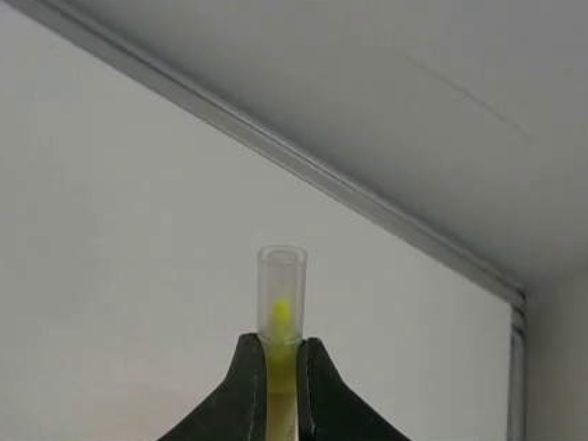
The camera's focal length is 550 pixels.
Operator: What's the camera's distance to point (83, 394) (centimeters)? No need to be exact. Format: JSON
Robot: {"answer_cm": 39}
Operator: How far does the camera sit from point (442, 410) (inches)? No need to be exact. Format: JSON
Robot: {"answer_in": 22}
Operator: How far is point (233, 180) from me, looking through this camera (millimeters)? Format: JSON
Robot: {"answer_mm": 558}
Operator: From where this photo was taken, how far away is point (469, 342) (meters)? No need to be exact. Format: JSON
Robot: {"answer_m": 0.61}
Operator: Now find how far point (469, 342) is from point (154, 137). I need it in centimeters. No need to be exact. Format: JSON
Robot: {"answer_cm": 40}
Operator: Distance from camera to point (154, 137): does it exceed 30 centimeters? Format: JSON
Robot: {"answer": true}
